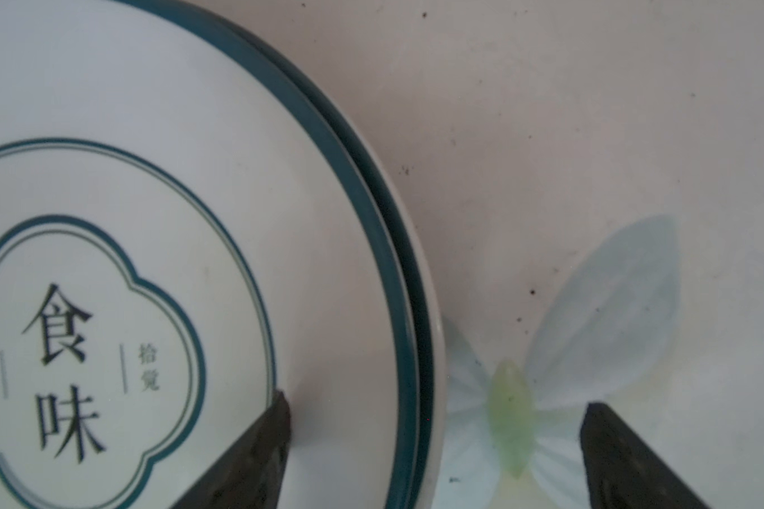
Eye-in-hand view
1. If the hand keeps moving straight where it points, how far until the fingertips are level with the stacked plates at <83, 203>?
26 mm.
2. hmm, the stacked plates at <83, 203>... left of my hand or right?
Left.
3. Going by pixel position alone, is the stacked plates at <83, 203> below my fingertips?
No.
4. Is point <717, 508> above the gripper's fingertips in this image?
No.
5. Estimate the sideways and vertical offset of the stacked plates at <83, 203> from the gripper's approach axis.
88 mm to the left, 46 mm up.
